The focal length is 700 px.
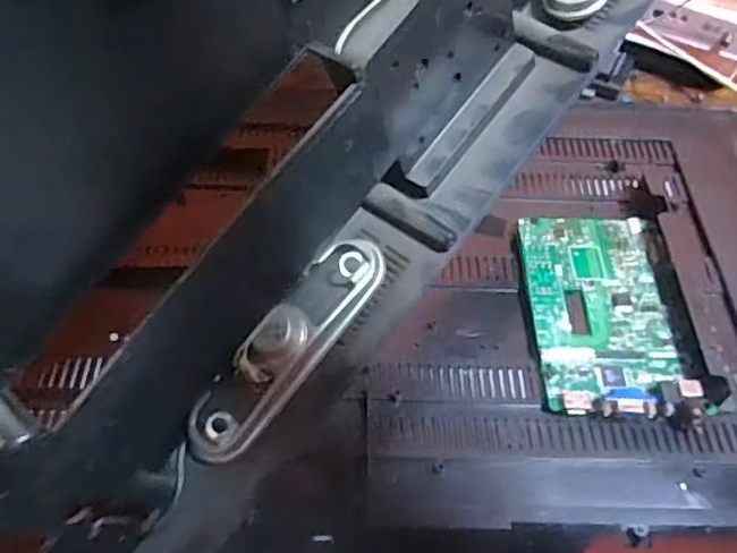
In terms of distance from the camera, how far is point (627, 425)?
0.40 m

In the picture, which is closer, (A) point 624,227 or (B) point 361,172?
(B) point 361,172

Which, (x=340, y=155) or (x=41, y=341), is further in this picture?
(x=340, y=155)

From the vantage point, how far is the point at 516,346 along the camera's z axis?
42.3 cm

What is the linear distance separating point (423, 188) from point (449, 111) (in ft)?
0.14

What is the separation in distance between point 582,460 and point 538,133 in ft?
0.60

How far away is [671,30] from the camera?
60.6cm

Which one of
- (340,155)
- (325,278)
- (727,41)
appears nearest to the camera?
(340,155)

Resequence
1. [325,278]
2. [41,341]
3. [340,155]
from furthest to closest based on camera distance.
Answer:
1. [325,278]
2. [340,155]
3. [41,341]

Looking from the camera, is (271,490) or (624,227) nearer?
(271,490)

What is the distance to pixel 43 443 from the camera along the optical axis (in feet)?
0.81

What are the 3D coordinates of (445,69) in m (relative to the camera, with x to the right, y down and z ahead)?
(0.037, -0.100, 0.335)

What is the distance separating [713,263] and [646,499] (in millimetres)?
178

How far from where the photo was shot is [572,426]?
397 millimetres

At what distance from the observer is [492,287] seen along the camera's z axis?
451 mm

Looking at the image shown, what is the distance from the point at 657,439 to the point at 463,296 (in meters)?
0.14

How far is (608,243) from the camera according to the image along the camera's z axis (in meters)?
0.47

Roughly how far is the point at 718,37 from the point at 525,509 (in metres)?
0.46

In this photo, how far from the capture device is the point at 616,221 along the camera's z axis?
48.4 centimetres

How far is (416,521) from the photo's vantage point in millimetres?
359

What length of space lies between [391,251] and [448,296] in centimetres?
9.8

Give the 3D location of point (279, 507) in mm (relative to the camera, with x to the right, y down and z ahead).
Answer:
(-46, 119, 359)

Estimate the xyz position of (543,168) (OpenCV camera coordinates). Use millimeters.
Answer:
(131, -81, 521)
